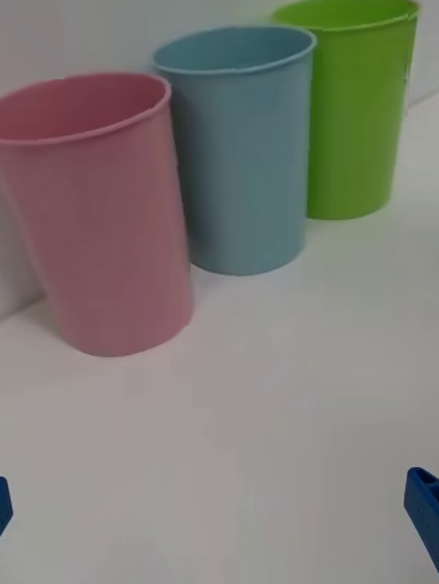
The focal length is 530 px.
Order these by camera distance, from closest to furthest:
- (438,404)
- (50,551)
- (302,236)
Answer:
(50,551), (438,404), (302,236)

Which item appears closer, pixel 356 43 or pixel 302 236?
pixel 356 43

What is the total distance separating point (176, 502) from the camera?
387 millimetres

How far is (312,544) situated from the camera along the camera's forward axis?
1.133 feet

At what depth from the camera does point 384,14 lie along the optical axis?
2.167 ft

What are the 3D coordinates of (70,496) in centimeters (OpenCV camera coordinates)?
(-11.8, 16.2, 40.3)

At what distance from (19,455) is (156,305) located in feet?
0.60

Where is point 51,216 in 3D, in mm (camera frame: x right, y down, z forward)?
(-134, -59, 426)

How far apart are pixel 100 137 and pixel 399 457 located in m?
0.33

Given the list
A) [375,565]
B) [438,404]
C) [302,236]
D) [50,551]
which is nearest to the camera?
[375,565]

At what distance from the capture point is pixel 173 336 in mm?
541

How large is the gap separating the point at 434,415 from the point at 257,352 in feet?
0.55

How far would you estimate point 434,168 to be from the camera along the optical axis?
774mm

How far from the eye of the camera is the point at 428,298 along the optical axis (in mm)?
548

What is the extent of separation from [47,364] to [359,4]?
56.5 cm

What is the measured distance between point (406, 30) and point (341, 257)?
0.24 meters

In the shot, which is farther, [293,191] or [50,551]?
[293,191]

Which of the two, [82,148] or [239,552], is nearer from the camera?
[239,552]

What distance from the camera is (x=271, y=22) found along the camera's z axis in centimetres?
66.6

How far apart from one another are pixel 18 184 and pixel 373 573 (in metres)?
0.38

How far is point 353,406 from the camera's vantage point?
0.44 m

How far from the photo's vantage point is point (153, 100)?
0.49 metres

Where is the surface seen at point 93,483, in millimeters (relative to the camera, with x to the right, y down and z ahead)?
(-101, 154, 410)
